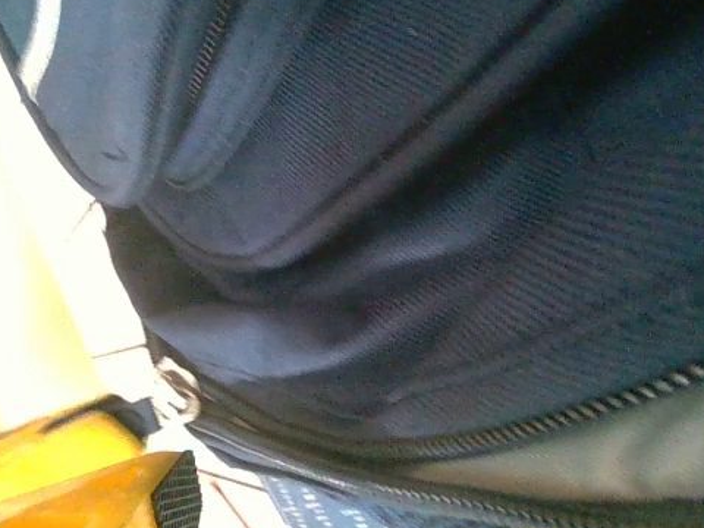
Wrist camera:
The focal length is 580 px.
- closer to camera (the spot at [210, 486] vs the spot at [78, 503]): the spot at [78, 503]
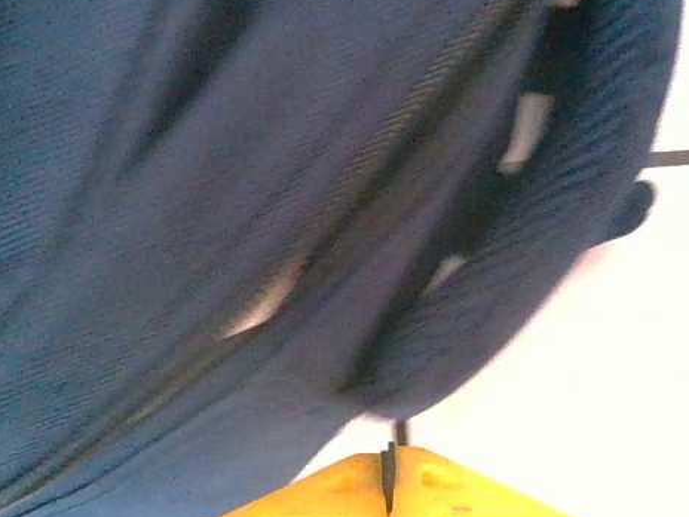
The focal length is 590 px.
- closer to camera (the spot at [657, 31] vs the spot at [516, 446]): the spot at [657, 31]
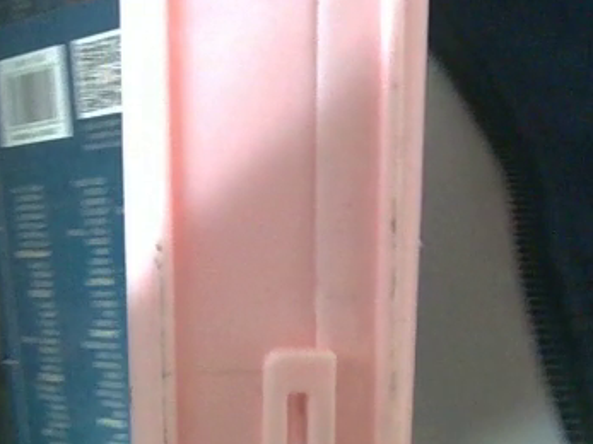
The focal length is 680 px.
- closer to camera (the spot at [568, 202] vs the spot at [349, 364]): the spot at [349, 364]
